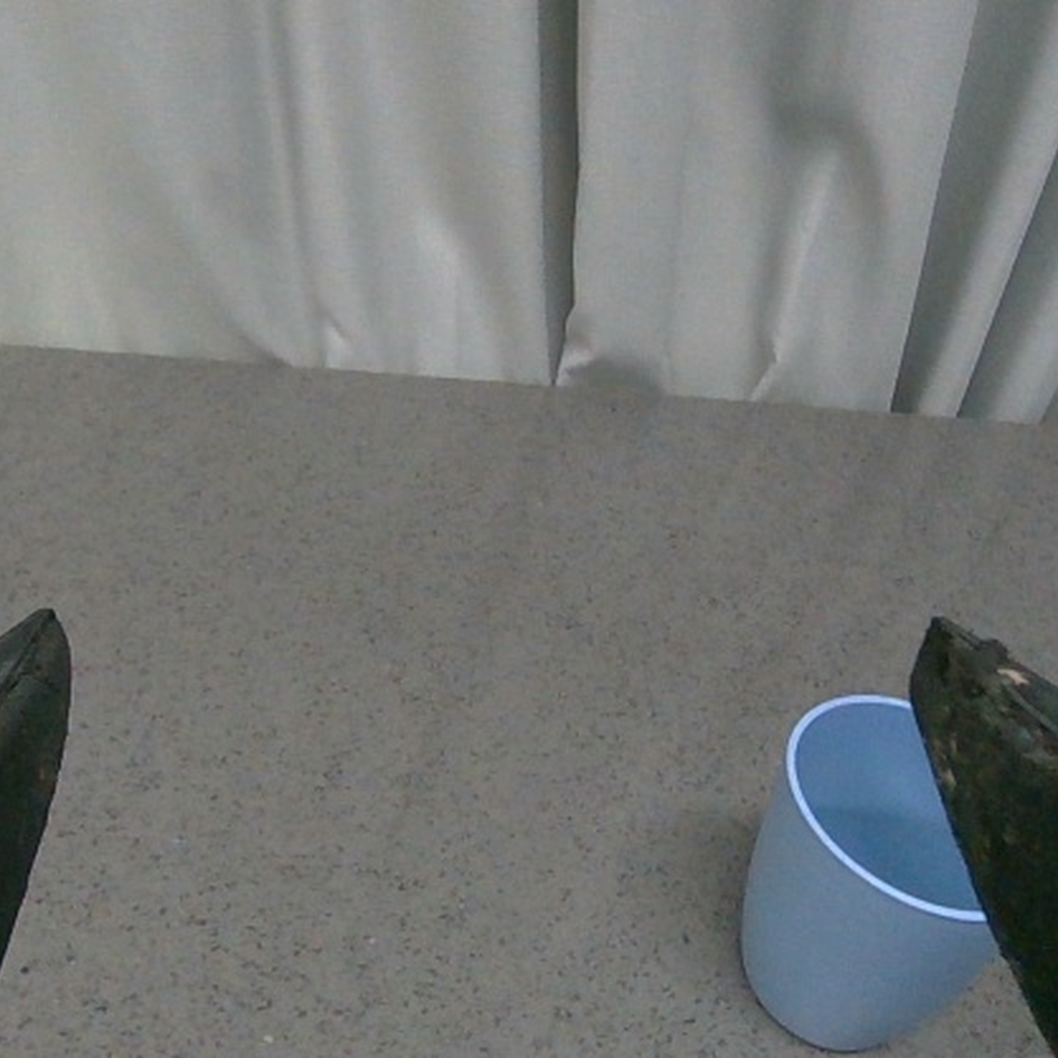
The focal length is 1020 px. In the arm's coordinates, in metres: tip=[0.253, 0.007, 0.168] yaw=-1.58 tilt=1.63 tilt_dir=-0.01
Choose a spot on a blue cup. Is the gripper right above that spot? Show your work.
Blue cup: pixel (863, 909)
Going straight down, the gripper lands: below the image
Error right in the image ≈ 0.125 m
Error up in the image ≈ 0.110 m
Image right, in the arm's axes = (cos(yaw), sin(yaw)) = (cos(-1.58), sin(-1.58)) = (-0.009, -1.000)
Image up, in the arm's axes = (-sin(yaw), cos(yaw)) = (1.000, -0.009)
Move = error right * image right + error up * image up = 0.125 * (-0.009, -1.000) + 0.110 * (1.000, -0.009) = (0.109, -0.126) m
New position = tip + move = (0.253, 0.007) + (0.109, -0.126) = (0.362, -0.119) m
Length of the move = sqrt(0.109^2 + (-0.126)^2) = 0.167 m
Lined up (within 0.02 m)? 0.167 >= 0.02, so no
